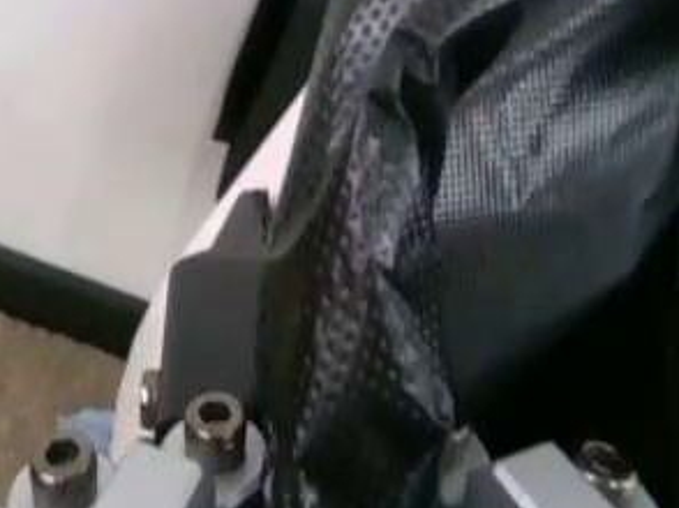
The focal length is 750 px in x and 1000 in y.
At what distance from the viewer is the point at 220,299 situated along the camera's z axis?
0.377 feet

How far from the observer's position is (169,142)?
47.6cm

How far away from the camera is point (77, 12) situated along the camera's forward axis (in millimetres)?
410

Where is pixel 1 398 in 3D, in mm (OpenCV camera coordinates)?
(-239, 77, 500)

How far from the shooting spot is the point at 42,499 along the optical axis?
0.280 feet

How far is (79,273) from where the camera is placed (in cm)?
53.9

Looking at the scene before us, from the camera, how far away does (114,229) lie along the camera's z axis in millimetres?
517

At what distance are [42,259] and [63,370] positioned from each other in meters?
0.065

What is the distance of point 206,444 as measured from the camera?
0.092 meters

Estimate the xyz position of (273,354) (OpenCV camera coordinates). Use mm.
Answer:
(-9, 10, 100)

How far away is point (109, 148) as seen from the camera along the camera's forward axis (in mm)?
472

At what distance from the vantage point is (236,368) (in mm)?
107

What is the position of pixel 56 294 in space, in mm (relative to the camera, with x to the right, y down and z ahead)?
(-206, 22, 522)
